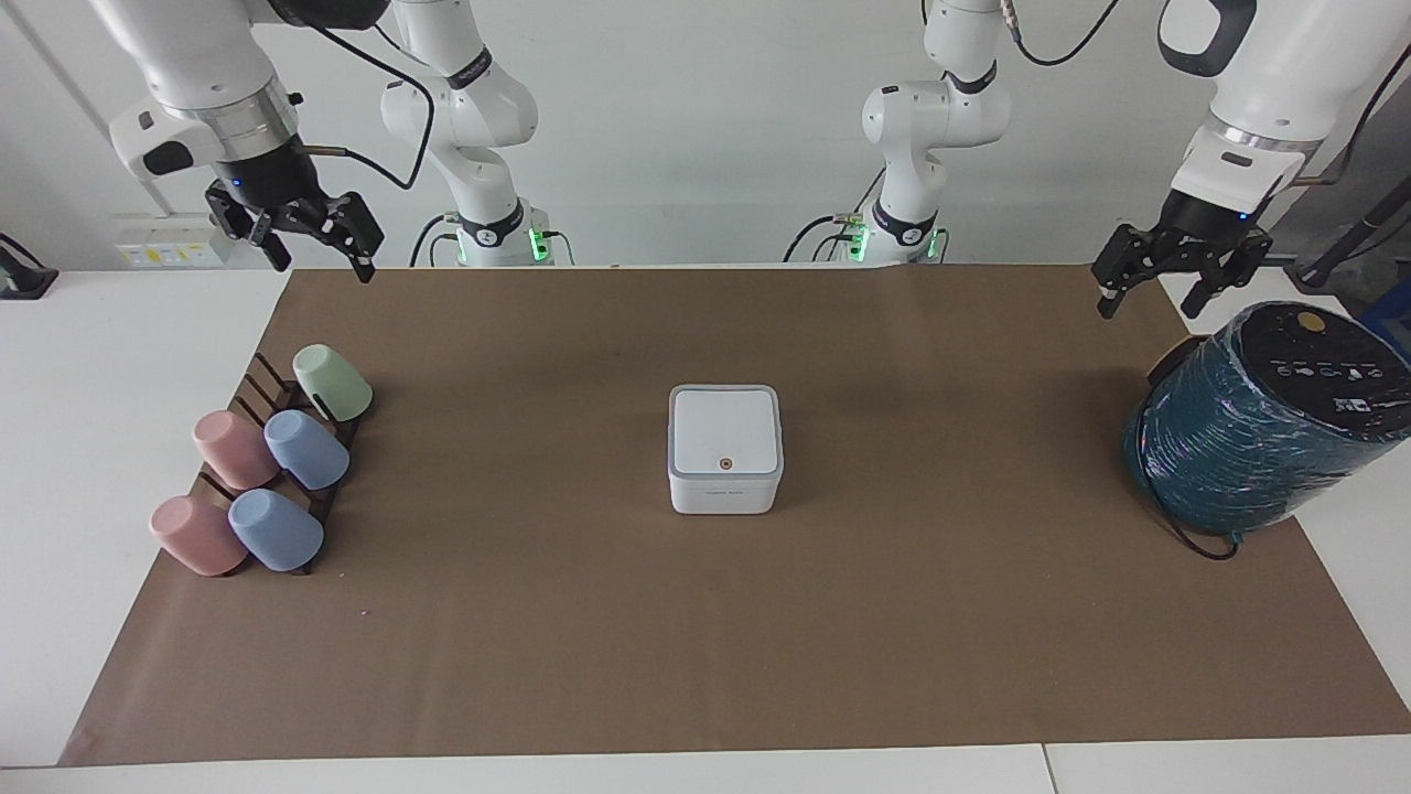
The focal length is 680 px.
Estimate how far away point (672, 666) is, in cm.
83.6
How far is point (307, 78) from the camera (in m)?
1.566
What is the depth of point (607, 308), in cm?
119.0
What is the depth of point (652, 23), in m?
1.494
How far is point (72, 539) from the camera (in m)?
0.916
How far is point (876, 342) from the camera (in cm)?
115.2
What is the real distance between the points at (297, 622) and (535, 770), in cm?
36.3
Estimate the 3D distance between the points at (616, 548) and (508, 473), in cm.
20.4
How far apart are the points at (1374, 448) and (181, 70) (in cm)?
119.4
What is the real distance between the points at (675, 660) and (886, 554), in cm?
31.9
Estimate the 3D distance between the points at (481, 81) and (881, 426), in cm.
82.2
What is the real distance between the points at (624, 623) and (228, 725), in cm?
46.8
